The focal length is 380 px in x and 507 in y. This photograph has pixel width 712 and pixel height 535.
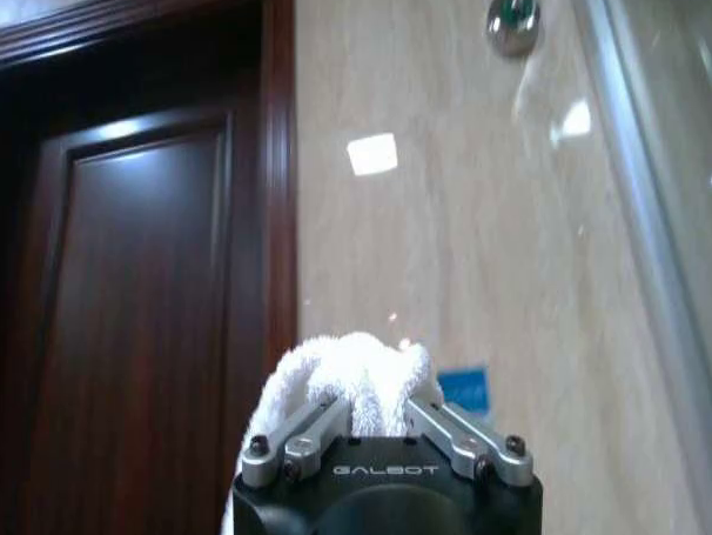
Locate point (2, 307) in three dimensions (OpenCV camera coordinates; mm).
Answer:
(-809, 69, 876)

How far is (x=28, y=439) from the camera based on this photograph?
0.784 metres

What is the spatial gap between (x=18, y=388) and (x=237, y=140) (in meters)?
0.617

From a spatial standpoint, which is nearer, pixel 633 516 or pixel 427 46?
pixel 633 516

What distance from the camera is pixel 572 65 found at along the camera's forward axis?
647mm

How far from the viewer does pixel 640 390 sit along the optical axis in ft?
1.670

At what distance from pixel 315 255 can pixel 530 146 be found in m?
0.380

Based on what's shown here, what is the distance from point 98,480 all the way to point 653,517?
90.6 centimetres

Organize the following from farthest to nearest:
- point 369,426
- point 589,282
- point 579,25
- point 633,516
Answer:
point 579,25 > point 589,282 > point 633,516 > point 369,426

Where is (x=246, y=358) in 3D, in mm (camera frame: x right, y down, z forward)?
(-208, 129, 733)

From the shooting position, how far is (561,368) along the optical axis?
0.535 m

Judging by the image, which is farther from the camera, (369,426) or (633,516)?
(633,516)

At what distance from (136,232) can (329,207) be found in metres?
0.488

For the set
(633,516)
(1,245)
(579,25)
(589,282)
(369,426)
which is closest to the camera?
(369,426)

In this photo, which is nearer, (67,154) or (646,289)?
(646,289)

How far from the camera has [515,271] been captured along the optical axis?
0.582 m

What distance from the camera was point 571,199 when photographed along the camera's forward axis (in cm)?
59.2

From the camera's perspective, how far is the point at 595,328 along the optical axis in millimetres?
539

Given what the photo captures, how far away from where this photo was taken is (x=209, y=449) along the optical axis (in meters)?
0.706

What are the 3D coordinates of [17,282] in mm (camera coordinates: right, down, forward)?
(-787, 27, 888)

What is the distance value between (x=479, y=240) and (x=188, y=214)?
0.613 metres

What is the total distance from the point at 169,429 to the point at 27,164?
2.176ft

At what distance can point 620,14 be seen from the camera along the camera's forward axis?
590 millimetres
